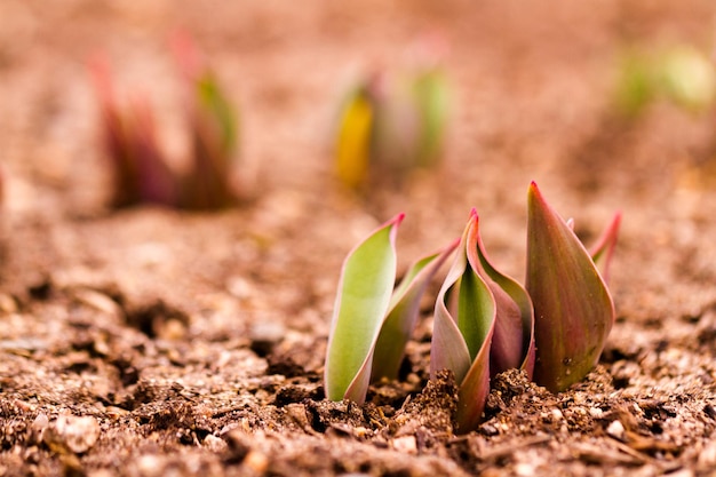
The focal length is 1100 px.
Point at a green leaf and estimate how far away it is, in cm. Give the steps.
Position in the image: (464, 332)
Opposite edges: (467, 430), (471, 215)
Size in pixels = √((471 − 467)² + (430 − 215)²) = 215 px
Physical size ≈ 6.0 cm
Depth = focal length × physical size / size in pixels = 1100 × 6.0 / 215 = 30.7 cm
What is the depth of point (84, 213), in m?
0.498
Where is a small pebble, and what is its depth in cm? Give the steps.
Position in the image: (72, 434)
Opposite edges: (44, 436), (100, 431)
Size in pixels = √((100 − 44)² + (436 − 431)²) = 56 px
Physical size ≈ 1.6 cm
Depth = focal length × physical size / size in pixels = 1100 × 1.6 / 56 = 31.4 cm
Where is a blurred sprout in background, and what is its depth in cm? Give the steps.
Position in the image: (148, 153)
Opposite edges: (104, 60), (212, 208)
Size in pixels = √((212 − 104)² + (208 − 60)²) = 183 px
Physical size ≈ 8.0 cm
Depth = focal length × physical size / size in pixels = 1100 × 8.0 / 183 = 48.1 cm
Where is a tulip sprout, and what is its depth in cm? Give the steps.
Position in the image: (476, 312)
Opposite edges: (332, 333), (609, 292)
Size in pixels = √((609 − 332)² + (333 − 292)²) = 280 px
Physical size ≈ 8.0 cm
Depth = focal length × physical size / size in pixels = 1100 × 8.0 / 280 = 31.4 cm
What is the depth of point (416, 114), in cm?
52.0
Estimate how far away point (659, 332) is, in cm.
37.7
